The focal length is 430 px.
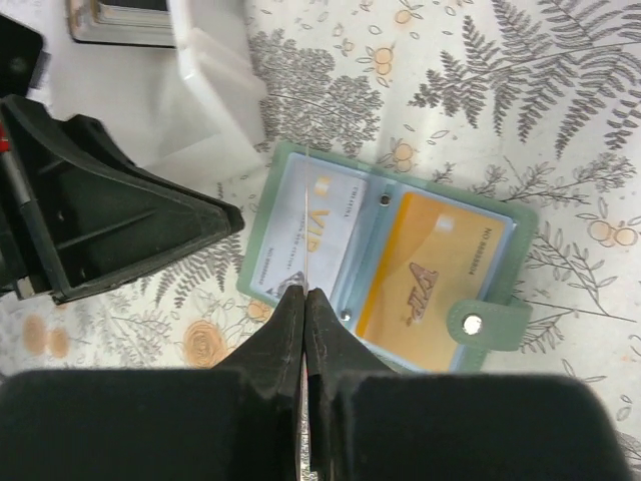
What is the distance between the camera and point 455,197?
231mm

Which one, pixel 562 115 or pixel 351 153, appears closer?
pixel 562 115

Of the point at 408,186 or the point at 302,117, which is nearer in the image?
the point at 408,186

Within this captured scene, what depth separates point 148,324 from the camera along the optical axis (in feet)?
1.101

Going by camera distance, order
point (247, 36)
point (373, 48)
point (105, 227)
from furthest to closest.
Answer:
point (247, 36), point (373, 48), point (105, 227)

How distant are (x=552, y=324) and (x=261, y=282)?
0.166m

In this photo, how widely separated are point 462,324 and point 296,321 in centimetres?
12.0

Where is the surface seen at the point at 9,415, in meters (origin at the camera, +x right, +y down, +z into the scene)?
(-0.023, 0.013, 0.031)

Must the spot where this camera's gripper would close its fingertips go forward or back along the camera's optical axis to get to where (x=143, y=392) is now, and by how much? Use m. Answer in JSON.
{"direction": "back", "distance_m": 0.117}

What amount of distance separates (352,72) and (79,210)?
17.3 centimetres

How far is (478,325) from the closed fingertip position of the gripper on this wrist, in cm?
9.6

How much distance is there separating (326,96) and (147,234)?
14.0cm

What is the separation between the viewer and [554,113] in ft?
0.709

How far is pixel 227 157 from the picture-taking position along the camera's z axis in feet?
0.857

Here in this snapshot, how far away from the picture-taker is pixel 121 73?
34.4cm

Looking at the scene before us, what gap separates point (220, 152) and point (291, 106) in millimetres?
59

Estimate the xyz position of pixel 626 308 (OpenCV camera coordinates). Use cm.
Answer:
(14.0, 3.1, 19.9)

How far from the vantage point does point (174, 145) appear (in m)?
0.329

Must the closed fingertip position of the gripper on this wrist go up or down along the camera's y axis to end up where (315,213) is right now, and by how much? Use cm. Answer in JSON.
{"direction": "up", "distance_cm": 3.6}

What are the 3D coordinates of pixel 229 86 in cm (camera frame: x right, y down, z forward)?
(-5.1, -8.7, 24.3)

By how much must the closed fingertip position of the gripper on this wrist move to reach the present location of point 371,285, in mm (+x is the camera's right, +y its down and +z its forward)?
(33, 5, 96)

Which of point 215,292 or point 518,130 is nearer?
point 518,130

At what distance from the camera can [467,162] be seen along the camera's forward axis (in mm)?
234

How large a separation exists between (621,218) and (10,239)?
28.3 cm

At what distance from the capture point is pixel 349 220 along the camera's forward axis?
0.826 ft

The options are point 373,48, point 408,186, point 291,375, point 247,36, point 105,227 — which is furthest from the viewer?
point 247,36

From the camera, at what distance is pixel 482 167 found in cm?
23.0
